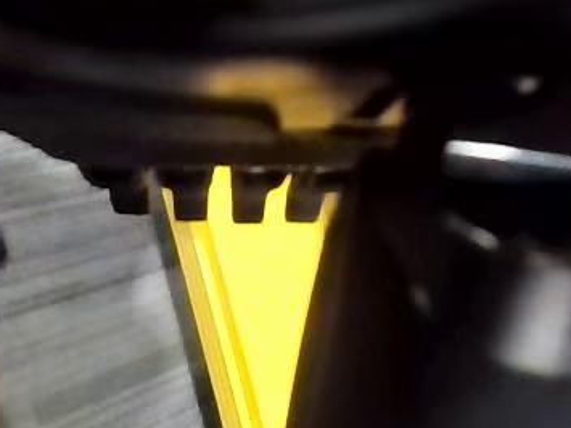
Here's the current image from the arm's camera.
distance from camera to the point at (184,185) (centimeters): 10.6
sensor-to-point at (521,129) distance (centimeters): 5.7
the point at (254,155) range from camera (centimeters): 7.0
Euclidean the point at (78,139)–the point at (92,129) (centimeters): 0.5
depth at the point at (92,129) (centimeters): 6.0
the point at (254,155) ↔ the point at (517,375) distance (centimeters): 4.2
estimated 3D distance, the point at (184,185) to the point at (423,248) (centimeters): 6.6
